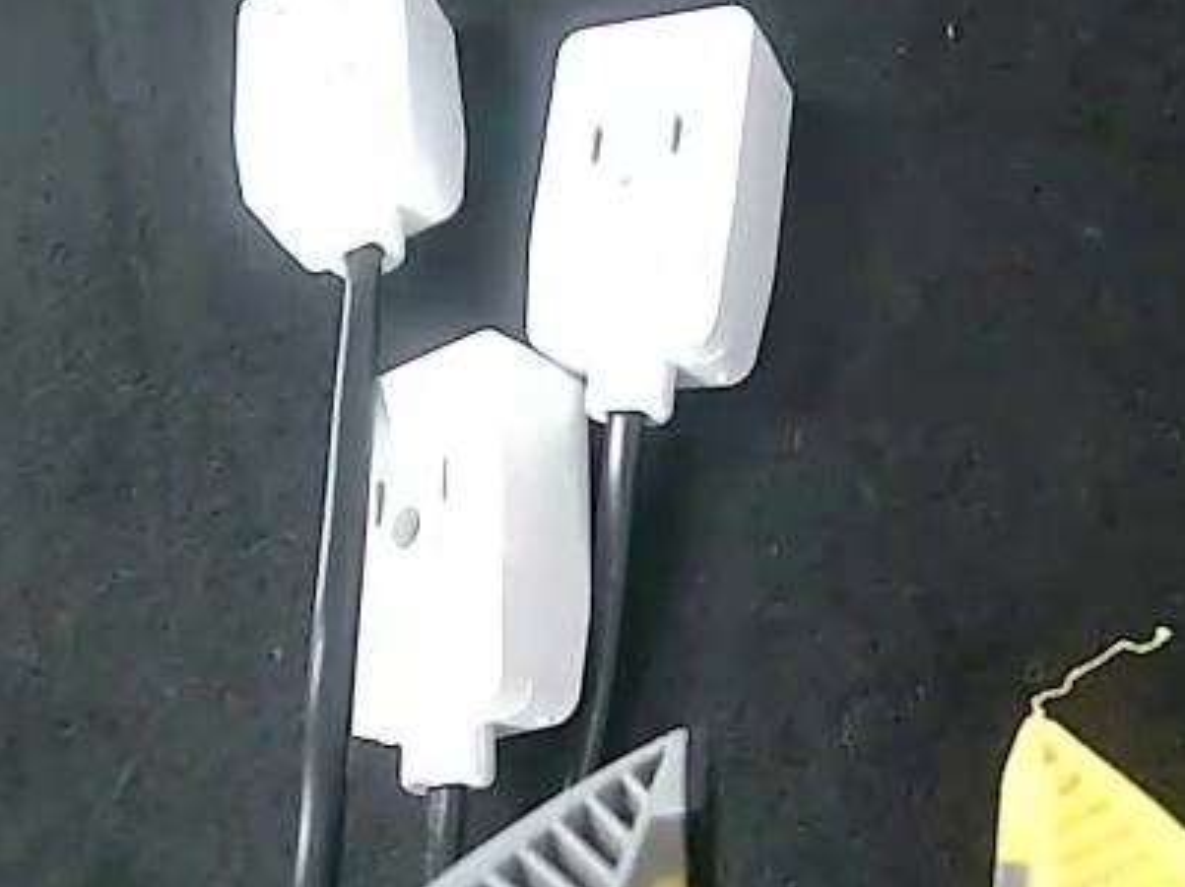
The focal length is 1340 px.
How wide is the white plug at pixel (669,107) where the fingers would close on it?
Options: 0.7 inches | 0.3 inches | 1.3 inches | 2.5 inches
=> 1.3 inches
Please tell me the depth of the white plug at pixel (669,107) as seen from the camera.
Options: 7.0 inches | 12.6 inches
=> 7.0 inches
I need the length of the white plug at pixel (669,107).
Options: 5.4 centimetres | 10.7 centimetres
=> 5.4 centimetres
